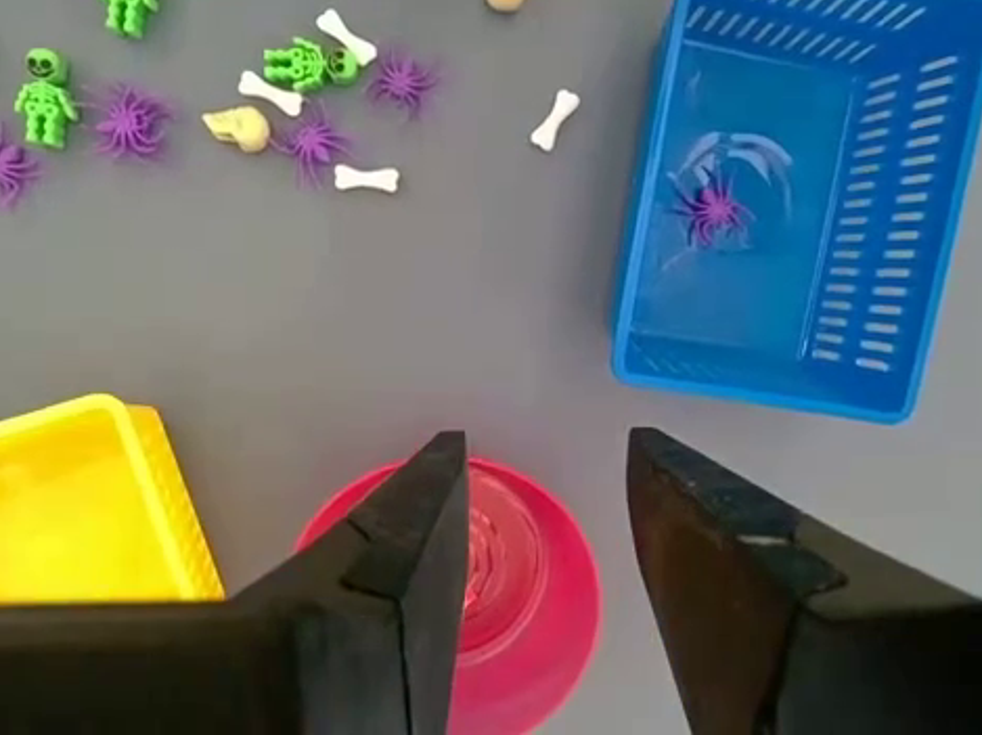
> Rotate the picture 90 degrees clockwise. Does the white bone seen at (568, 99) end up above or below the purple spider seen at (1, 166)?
below
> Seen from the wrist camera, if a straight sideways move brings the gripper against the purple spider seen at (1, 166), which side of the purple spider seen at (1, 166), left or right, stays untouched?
left
